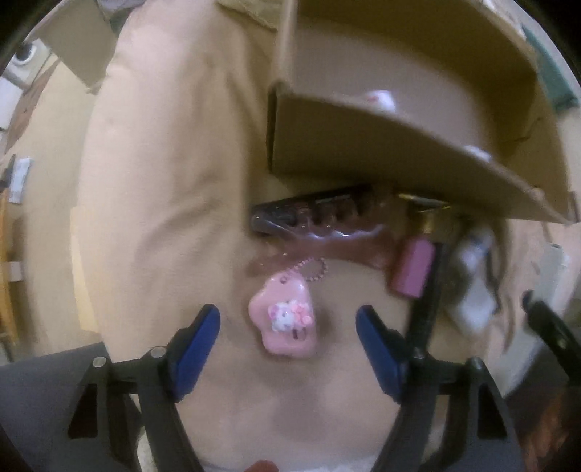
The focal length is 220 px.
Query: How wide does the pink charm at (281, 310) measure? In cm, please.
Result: Looks like 3.6 cm.
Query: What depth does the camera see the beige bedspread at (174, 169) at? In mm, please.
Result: That's 130 mm.
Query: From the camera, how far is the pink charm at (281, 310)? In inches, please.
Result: The camera is 4.9 in from the pink charm at (281, 310).
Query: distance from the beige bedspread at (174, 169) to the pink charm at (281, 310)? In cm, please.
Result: I get 11.4 cm.
